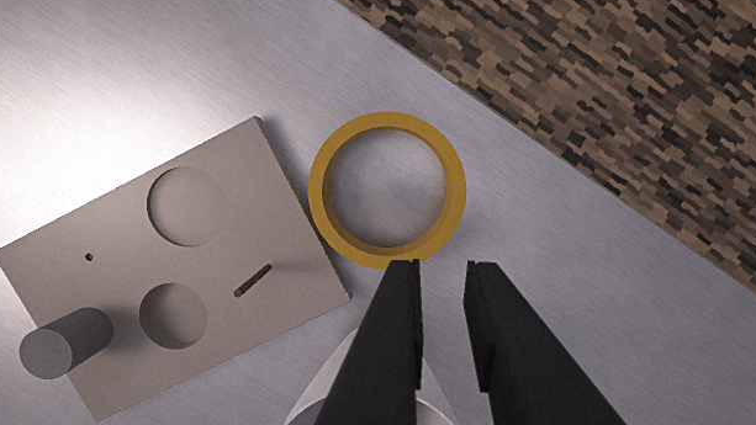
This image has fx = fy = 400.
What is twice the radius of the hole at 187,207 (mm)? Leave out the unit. 50
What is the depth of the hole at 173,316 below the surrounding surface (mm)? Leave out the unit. 11
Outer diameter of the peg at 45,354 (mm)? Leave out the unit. 30
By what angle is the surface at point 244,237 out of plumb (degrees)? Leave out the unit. 90
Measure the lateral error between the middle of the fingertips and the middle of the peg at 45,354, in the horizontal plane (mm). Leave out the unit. 220
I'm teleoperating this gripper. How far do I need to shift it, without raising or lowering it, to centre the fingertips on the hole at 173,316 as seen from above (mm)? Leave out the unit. 166
